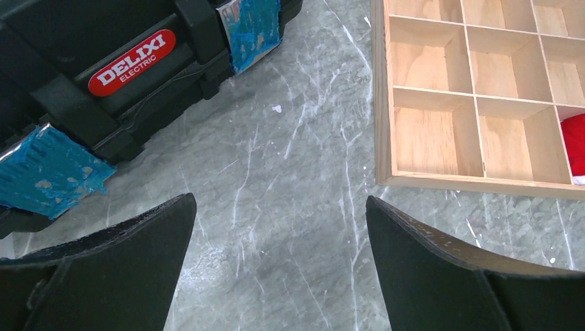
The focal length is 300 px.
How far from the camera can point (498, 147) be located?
1.337 feet

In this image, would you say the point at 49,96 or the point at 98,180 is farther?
the point at 98,180

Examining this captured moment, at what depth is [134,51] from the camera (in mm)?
227

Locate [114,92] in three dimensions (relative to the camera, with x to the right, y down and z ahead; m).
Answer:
(-0.143, -0.061, 0.239)

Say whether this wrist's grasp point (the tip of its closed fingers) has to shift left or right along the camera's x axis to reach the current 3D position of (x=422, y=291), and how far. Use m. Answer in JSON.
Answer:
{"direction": "right", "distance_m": 0.044}

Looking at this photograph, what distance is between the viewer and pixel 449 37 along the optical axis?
429mm

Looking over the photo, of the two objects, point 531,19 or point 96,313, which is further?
point 531,19

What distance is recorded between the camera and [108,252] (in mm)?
80

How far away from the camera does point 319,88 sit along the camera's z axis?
1.339 ft

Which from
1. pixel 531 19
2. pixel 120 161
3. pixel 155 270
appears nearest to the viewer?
pixel 155 270

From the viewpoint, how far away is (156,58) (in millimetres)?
249

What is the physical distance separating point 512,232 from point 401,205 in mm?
150

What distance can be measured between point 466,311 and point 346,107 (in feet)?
1.180

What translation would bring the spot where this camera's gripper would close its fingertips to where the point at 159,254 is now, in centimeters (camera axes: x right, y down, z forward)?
(-4.3, 1.5, -4.0)

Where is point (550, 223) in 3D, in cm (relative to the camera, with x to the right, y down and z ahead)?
(34.0, 7.3, 38.6)

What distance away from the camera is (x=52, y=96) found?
0.195 m

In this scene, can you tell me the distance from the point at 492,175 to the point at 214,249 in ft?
1.212

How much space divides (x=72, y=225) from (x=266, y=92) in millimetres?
275

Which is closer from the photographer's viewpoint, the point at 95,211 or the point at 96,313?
the point at 96,313

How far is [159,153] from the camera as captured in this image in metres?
0.360

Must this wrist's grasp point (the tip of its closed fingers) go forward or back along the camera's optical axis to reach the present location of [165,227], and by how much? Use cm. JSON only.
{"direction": "back", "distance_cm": 3.5}

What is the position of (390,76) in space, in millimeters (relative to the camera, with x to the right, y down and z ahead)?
(122, -112, 367)

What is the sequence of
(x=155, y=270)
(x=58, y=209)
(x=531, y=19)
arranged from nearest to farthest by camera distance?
(x=155, y=270) < (x=58, y=209) < (x=531, y=19)

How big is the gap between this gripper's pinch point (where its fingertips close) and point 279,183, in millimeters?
215

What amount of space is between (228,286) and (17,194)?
20.4 centimetres

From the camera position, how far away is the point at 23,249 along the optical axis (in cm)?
31.4
